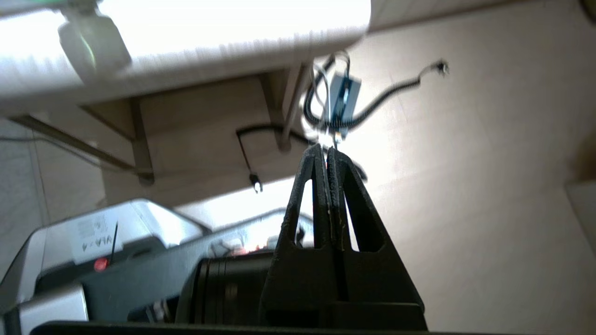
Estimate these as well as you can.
So how far away from us is the point at <347, 39> in this picture? About 0.34 metres.
How far does the camera sit from the point at <459, 27>? About 1.22 metres.
Looking at this photo, what's the depth of the point at <487, 50>? About 1.21 metres.
What depth does the camera see the point at <540, 84> at? About 1.21 metres.
Length of the straight line joining the point at <459, 27> and the point at <347, 39>? About 1.16 metres.
